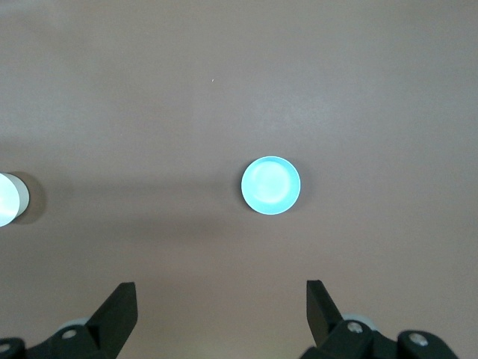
| width of the blue bowl | 12.2 centimetres |
| camera depth of the blue bowl | 62.2 centimetres |
